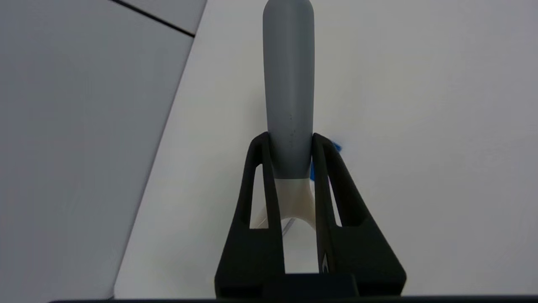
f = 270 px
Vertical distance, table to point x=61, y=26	127 millimetres
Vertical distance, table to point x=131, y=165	30 millimetres
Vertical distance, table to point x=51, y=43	132 millimetres
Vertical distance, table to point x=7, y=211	142 millimetres
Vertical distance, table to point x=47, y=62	132 millimetres
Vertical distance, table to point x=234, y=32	0 millimetres
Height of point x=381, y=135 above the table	0 millimetres
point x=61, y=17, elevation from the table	128 millimetres
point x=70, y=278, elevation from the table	70 millimetres
